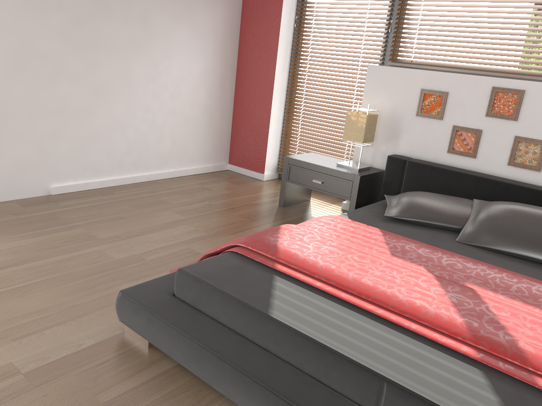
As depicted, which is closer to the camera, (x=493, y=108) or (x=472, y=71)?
(x=493, y=108)

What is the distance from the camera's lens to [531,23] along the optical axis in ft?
10.4

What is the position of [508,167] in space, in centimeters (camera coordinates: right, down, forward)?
(160, -24, 315)

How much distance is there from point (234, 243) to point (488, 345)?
43.3 inches

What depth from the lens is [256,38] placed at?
176 inches

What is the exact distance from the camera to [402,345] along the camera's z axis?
4.96 ft

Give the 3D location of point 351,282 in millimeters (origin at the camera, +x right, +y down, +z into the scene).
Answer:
(313, 306, 1818)

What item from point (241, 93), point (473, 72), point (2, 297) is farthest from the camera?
point (241, 93)

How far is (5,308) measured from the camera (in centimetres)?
202

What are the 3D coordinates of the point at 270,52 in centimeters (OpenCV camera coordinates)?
(-1, -141, 438)

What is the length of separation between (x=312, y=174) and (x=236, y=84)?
1584 mm

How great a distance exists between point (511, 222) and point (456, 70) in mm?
1519

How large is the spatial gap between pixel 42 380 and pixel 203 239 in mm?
1496

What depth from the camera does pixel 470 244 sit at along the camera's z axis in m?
2.52

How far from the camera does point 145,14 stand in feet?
12.3

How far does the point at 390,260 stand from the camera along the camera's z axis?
207 centimetres

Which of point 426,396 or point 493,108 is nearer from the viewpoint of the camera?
point 426,396

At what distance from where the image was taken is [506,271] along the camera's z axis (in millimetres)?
2112

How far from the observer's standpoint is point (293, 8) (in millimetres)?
4339

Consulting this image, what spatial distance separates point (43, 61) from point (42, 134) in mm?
507

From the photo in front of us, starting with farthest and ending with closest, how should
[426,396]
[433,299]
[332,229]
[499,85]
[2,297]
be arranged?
[499,85]
[332,229]
[2,297]
[433,299]
[426,396]

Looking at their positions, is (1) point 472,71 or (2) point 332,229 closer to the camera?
(2) point 332,229

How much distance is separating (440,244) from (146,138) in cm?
265
